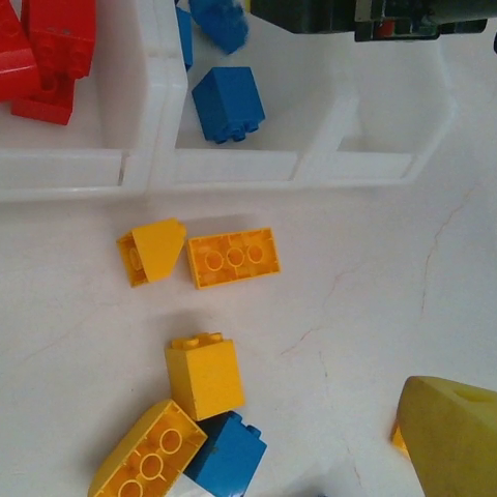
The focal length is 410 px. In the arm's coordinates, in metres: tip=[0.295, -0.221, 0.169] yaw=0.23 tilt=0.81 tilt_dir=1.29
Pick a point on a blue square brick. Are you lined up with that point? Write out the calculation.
Blue square brick: pixel (223, 468)
Spot straight below the gripper: (68, 369)
Error right in the picture ≈ 0.080 m
Error up in the picture ≈ -0.054 m
Picture right, in the arm's axes = (cos(yaw), sin(yaw)) = (cos(0.23), sin(0.23)) = (0.974, 0.228)
Picture up, in the arm's axes = (-sin(yaw), cos(yaw)) = (-0.228, 0.974)
Move = error right × picture right + error up × picture up = 0.080 × (0.974, 0.228) + (-0.054) × (-0.228, 0.974) = (0.090, -0.034) m
New position = tip + move = (0.295, -0.221) + (0.090, -0.034) = (0.385, -0.255) m
Distance to move = √(0.090² + (-0.034)²) = 0.096 m
Lined up (within 0.02 m)? 0.096 ≥ 0.02, so no
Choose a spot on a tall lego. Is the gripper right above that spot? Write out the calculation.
Tall lego: pixel (202, 362)
Spot straight below the gripper: (68, 369)
Error right in the picture ≈ 0.067 m
Error up in the picture ≈ 0.003 m
Picture right, in the arm's axes = (cos(yaw), sin(yaw)) = (cos(0.23), sin(0.23)) = (0.974, 0.228)
Picture up, in the arm's axes = (-sin(yaw), cos(yaw)) = (-0.228, 0.974)
Move = error right × picture right + error up × picture up = 0.067 × (0.974, 0.228) + 0.003 × (-0.228, 0.974) = (0.065, 0.018) m
New position = tip + move = (0.295, -0.221) + (0.065, 0.018) = (0.360, -0.203) m
Distance to move = √(0.065² + 0.018²) = 0.067 m
Lined up (within 0.02 m)? 0.067 ≥ 0.02, so no
